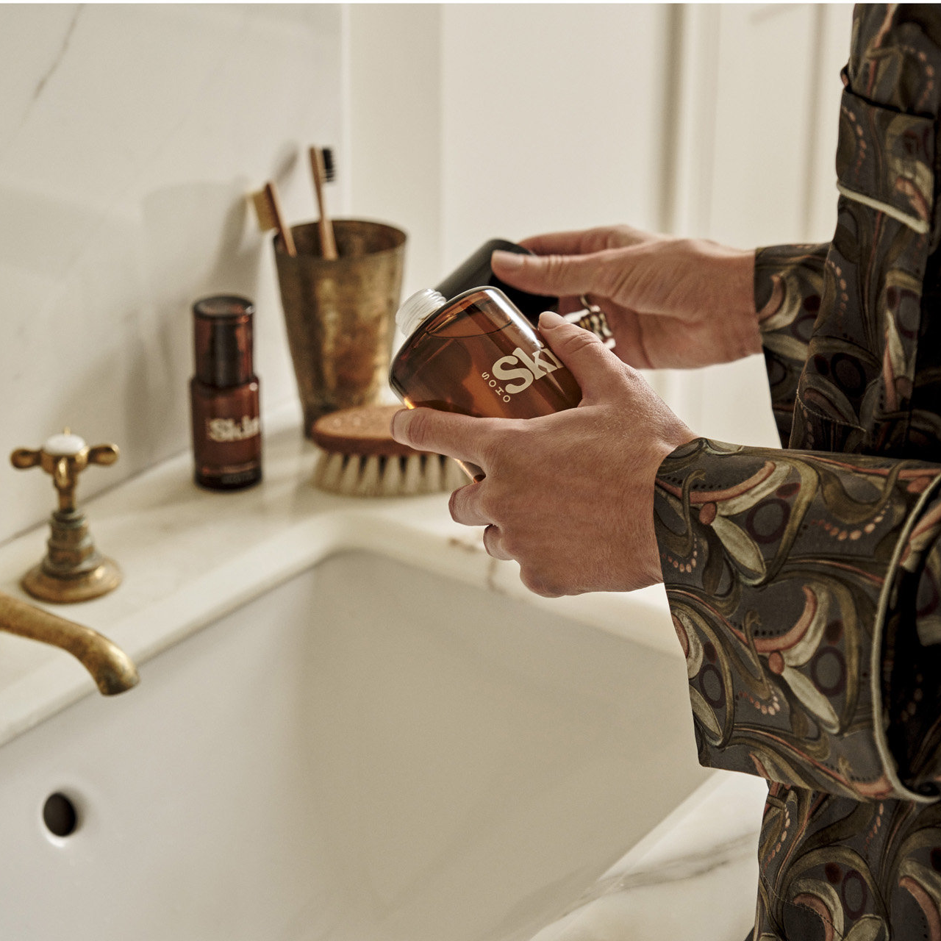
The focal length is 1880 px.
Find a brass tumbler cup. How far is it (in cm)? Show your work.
Position in the image: (340, 312)
Opposite edges: (306, 434), (348, 219)
Span in pixels = √((348 − 306)² + (434 − 219)²) = 219 px
Physical span ≈ 13.0 cm
Depth = focal length × physical span ÷ span in pixels = 1880 × 13.0 ÷ 219 = 111.6 cm
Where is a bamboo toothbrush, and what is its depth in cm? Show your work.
Position in the image: (319, 196)
Opposite edges: (316, 147), (328, 260)
Span in pixels = √((328 − 316)² + (260 − 147)²) = 114 px
Physical span ≈ 6.9 cm
Depth = focal length × physical span ÷ span in pixels = 1880 × 6.9 ÷ 114 = 113.8 cm
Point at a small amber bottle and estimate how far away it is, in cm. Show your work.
Position in the image: (226, 394)
Opposite edges: (221, 295), (229, 488)
Span in pixels = √((229 − 221)² + (488 − 295)²) = 193 px
Physical span ≈ 10.9 cm
Depth = focal length × physical span ÷ span in pixels = 1880 × 10.9 ÷ 193 = 106.2 cm
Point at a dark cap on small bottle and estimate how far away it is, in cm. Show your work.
Position in the image: (223, 340)
Opposite edges: (220, 295), (227, 384)
Span in pixels = √((227 − 220)² + (384 − 295)²) = 89 px
Physical span ≈ 5.0 cm
Depth = focal length × physical span ÷ span in pixels = 1880 × 5.0 ÷ 89 = 105.6 cm
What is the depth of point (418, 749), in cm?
102.0
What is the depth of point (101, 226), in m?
1.044
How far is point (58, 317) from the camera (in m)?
1.034
